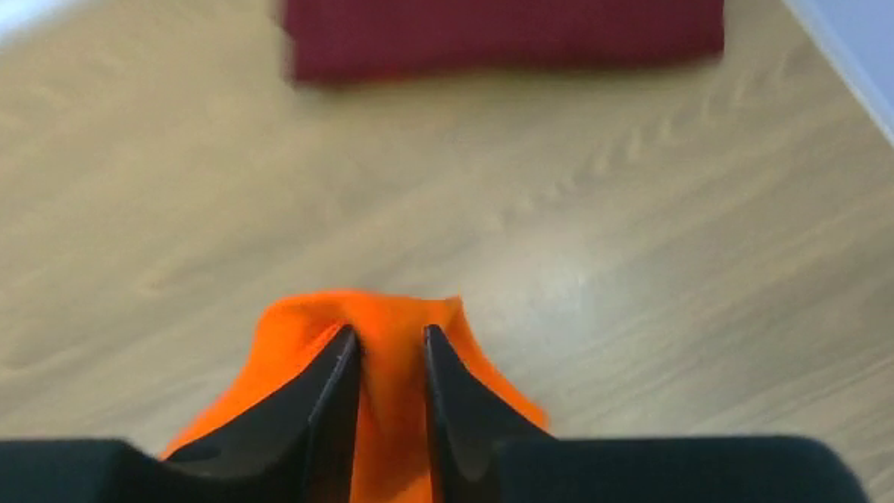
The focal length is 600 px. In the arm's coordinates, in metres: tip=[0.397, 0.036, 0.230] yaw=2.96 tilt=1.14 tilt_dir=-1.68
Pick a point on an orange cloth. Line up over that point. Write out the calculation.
Orange cloth: pixel (312, 317)
Where the gripper would land: (389, 339)
Offset right in the image ~ -0.021 m
Offset up in the image ~ 0.007 m
Image right, in the arm's axes = (cos(yaw), sin(yaw)) = (cos(2.96), sin(2.96)) = (-0.984, 0.181)
Image up, in the arm's axes = (-sin(yaw), cos(yaw)) = (-0.181, -0.984)
Move = offset right * image right + offset up * image up = -0.021 * (-0.984, 0.181) + 0.007 * (-0.181, -0.984) = (0.019, -0.011) m
New position = tip + move = (0.397, 0.036) + (0.019, -0.011) = (0.416, 0.025) m
Distance to move = sqrt(0.019**2 + (-0.011)**2) = 0.022 m
Lined up before moving (within 0.02 m)? 0.022 >= 0.02, so no
